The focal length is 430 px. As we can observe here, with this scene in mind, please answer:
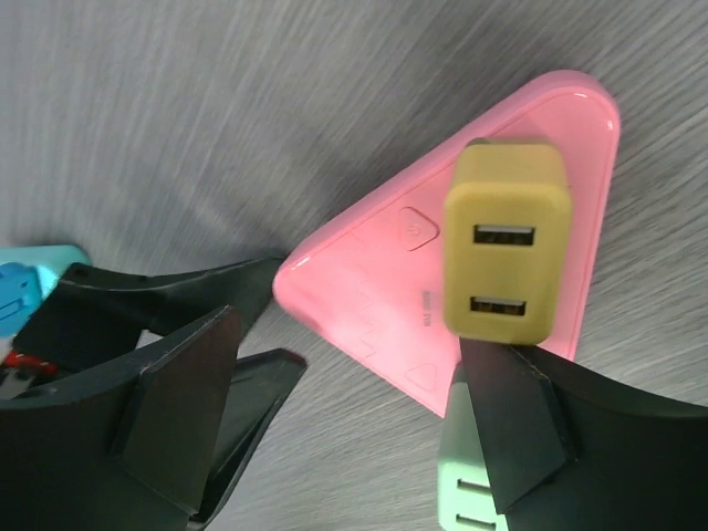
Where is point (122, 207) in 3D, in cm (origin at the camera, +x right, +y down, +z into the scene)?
(-16.1, -4.0, 29.6)

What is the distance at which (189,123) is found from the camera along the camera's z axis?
228 mm

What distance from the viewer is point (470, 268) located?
0.338ft

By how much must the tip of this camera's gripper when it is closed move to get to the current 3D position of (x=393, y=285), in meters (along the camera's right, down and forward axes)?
(0.016, -0.010, 0.008)

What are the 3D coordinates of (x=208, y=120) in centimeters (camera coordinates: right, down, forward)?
(-7.5, -7.4, 22.1)

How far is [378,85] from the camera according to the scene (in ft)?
0.55

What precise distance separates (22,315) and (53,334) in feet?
0.61

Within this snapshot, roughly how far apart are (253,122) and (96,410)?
16.7 cm

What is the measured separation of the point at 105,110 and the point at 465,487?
0.27 meters

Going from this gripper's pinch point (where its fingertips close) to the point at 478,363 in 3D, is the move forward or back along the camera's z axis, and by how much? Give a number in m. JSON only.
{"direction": "back", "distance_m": 0.022}

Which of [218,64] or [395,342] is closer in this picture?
[395,342]

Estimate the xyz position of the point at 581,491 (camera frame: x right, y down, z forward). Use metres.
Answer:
(0.037, 0.038, 0.071)

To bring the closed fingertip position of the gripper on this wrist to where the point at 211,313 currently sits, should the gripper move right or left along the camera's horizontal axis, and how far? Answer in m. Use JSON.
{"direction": "left", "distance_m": 0.040}

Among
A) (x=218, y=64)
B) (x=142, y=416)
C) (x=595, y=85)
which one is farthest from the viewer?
(x=218, y=64)

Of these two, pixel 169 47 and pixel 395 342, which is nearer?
pixel 395 342

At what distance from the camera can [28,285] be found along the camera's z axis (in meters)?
0.33

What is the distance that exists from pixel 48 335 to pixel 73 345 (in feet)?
0.04

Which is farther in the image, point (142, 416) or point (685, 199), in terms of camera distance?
point (685, 199)

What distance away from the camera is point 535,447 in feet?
0.29

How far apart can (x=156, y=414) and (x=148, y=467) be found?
0.01 meters

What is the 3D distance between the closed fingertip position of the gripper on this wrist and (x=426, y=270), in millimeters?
32

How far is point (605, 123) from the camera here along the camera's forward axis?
0.363 ft

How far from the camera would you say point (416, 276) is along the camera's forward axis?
152mm

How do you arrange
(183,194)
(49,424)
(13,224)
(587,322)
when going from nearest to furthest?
(49,424)
(587,322)
(183,194)
(13,224)

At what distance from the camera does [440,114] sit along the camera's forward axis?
0.533 ft

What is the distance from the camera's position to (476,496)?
0.392ft

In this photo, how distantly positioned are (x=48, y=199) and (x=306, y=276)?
291 millimetres
